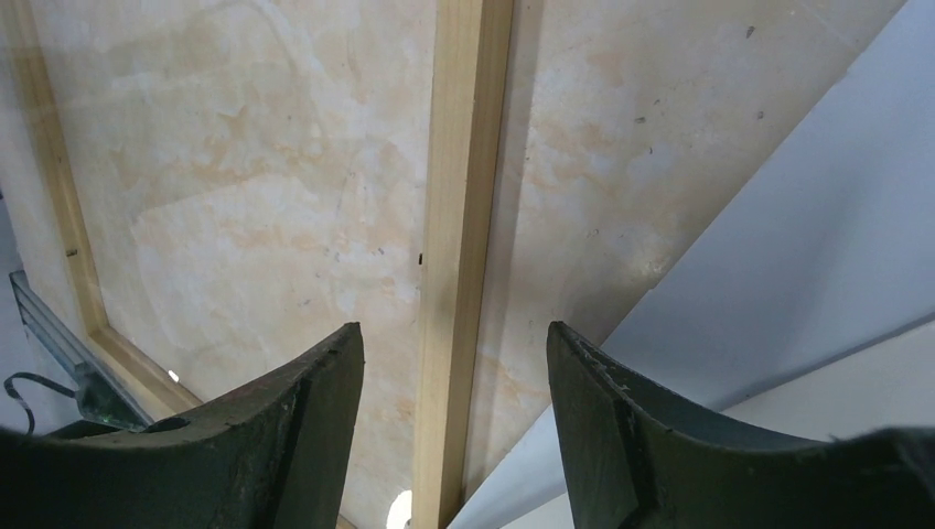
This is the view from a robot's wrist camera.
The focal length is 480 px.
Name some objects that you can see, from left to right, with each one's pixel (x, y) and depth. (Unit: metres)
1. wooden strip: [161, 397]; 0.363 m
2. wooden strip: [472, 38]; 0.127 m
3. white board: [826, 255]; 0.105 m
4. white board: [889, 382]; 0.104 m

